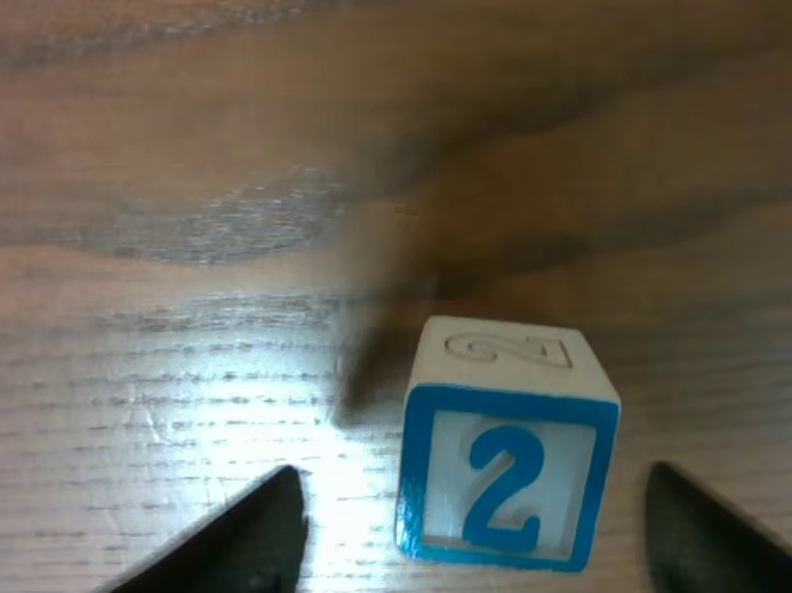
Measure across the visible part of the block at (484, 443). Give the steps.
Actual size ≈ 2.9 cm
Edges: (404, 436), (611, 454)
Size in the image = √((611 - 404)² + (454 - 436)²) = 208 px
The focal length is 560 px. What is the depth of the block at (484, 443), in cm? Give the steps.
Depth = focal length × actual size / size in the image = 560 × 2.9 / 208 = 7.8 cm
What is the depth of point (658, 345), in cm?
10.4
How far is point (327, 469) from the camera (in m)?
0.112
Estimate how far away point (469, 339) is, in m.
0.091
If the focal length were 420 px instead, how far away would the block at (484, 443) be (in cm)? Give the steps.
Depth = focal length × actual size / size in the image = 420 × 2.9 / 208 = 5.9 cm
